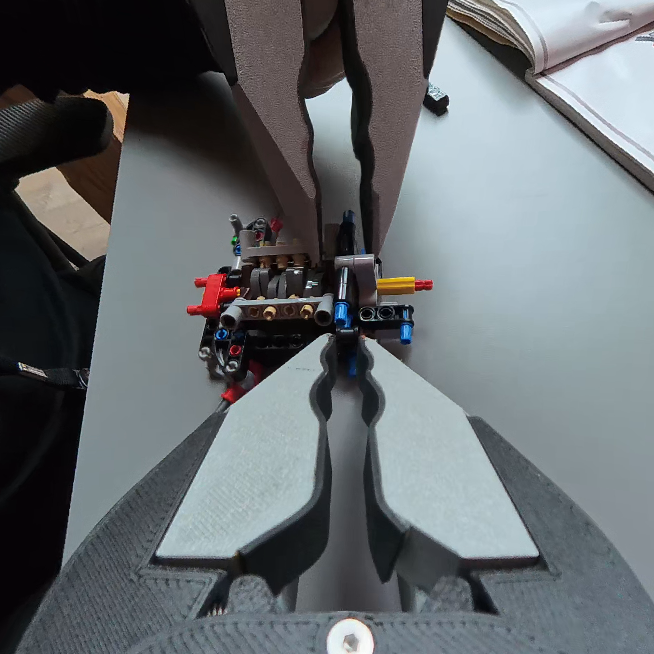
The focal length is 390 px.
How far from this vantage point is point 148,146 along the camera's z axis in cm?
31.5

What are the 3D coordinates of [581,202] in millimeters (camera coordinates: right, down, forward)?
(126, -59, 194)

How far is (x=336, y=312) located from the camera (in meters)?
0.15

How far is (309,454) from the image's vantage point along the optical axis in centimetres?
8.1

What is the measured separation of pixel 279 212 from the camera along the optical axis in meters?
0.24

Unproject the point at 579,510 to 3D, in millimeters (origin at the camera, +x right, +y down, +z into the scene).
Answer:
(47, 34, 66)

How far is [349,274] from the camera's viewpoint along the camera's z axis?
6.30 inches

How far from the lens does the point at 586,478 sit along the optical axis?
0.431 ft

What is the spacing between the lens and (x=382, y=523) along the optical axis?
6.7cm

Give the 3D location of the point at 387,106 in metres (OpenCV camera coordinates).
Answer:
(0.022, -0.077, 0.149)

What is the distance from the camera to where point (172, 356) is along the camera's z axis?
0.21 m

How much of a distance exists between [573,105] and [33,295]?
356 millimetres

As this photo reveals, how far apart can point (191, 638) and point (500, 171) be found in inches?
9.38

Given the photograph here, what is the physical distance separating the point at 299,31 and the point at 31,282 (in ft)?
0.84

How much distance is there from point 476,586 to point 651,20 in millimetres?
322

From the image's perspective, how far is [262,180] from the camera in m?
0.26

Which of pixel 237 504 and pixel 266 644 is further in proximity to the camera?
pixel 237 504

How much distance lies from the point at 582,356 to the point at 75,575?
0.18 meters

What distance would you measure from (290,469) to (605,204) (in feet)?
0.66
